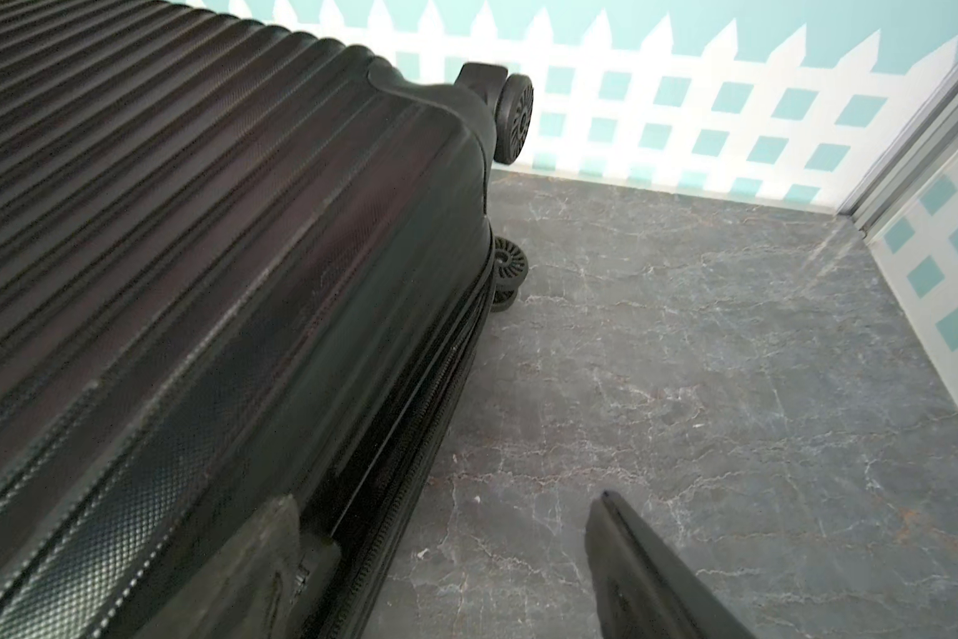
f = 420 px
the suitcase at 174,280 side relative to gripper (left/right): Left.
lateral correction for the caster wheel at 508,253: Right: 2.4 inches.
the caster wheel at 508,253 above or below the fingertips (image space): Above.
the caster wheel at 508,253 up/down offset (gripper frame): Down: 2.5 inches.
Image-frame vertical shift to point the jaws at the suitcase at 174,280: Up.
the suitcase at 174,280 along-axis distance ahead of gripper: 2.1 inches.
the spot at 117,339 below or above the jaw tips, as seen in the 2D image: Above.
